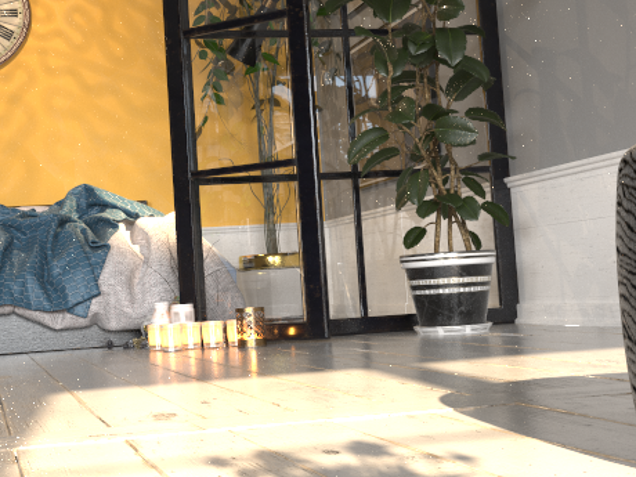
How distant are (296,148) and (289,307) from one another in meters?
0.58

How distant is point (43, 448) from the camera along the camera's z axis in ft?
5.72

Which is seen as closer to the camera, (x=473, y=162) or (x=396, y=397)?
(x=396, y=397)

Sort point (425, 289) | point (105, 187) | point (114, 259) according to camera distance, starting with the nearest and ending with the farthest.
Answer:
point (425, 289) → point (114, 259) → point (105, 187)

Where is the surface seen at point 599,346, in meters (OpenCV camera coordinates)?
(0.74, 0.28, 3.27)

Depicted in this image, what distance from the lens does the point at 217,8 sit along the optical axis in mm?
4640

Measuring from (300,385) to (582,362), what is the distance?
2.09 feet

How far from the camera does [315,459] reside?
1.47 meters

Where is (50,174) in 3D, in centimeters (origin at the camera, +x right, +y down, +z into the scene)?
(-159, -38, 720)

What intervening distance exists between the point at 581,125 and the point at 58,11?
3864 millimetres

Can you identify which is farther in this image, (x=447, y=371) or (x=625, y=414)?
(x=447, y=371)

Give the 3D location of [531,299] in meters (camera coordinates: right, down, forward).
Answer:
(0.85, 0.24, 4.97)

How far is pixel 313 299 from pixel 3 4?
3658 millimetres

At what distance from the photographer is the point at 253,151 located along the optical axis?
4.56 meters

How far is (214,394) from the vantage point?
2475 mm

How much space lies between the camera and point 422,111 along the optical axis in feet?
14.9

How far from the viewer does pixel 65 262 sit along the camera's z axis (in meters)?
4.97

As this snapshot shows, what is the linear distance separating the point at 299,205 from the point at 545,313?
3.63ft

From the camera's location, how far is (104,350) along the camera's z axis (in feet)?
15.9

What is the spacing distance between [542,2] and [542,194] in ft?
2.44

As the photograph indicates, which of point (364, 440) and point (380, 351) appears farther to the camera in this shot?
point (380, 351)

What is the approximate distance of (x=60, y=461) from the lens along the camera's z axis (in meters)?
1.60

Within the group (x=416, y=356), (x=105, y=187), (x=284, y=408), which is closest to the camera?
(x=284, y=408)
